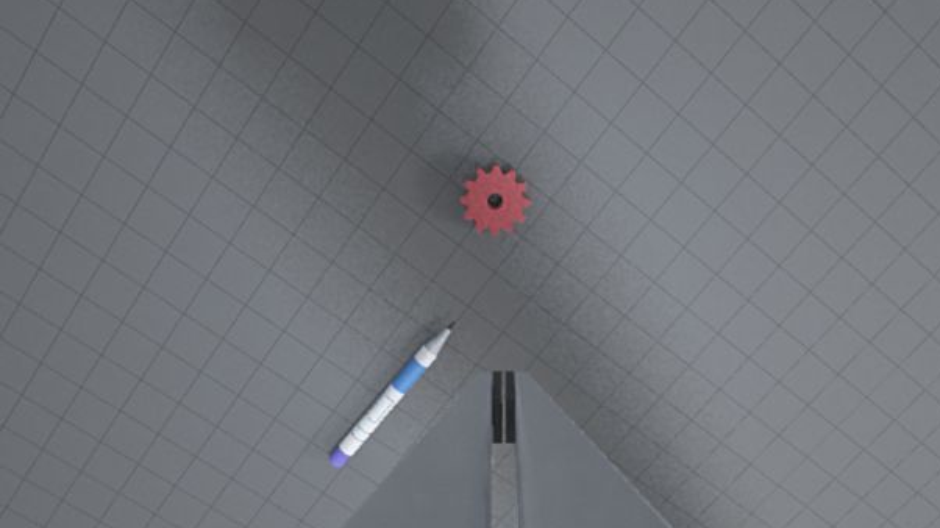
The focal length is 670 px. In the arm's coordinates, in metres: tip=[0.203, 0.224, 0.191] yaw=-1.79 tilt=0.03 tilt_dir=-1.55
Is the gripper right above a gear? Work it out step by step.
Gear: at (495, 213)
Going straight down, the gripper lands at: (491, 238)
Offset right in the picture ≈ 0.002 m
Offset up in the picture ≈ 0.017 m
Picture right, in the arm's axes = (cos(yaw), sin(yaw)) = (cos(-1.79), sin(-1.79)) = (-0.217, -0.976)
Picture up, in the arm's axes = (-sin(yaw), cos(yaw)) = (0.976, -0.217)
Move = offset right × picture right + offset up × picture up = 0.002 × (-0.217, -0.976) + 0.017 × (0.976, -0.217) = (0.016, -0.006) m
Goal = tip + move = (0.203, 0.224) + (0.016, -0.006) = (0.219, 0.218) m
Length of the move = √(0.016² + (-0.006)²) = 0.017 m
Lined up (within 0.02 m)? 0.017 < 0.02, so yes
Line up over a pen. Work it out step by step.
Pen: at (389, 399)
Going straight down, the gripper lands at: (491, 238)
Offset right in the picture ≈ -0.068 m
Offset up in the picture ≈ -0.100 m
Picture right, in the arm's axes = (cos(yaw), sin(yaw)) = (cos(-1.79), sin(-1.79)) = (-0.217, -0.976)
Picture up, in the arm's axes = (-sin(yaw), cos(yaw)) = (0.976, -0.217)
Move = offset right × picture right + offset up × picture up = -0.068 × (-0.217, -0.976) + (-0.100) × (0.976, -0.217) = (-0.083, 0.088) m
Goal = tip + move = (0.203, 0.224) + (-0.083, 0.088) = (0.120, 0.312) m
Length of the move = √((-0.083)² + 0.088²) = 0.121 m
Lined up already (within 0.02 m)? 0.121 ≥ 0.02, so no
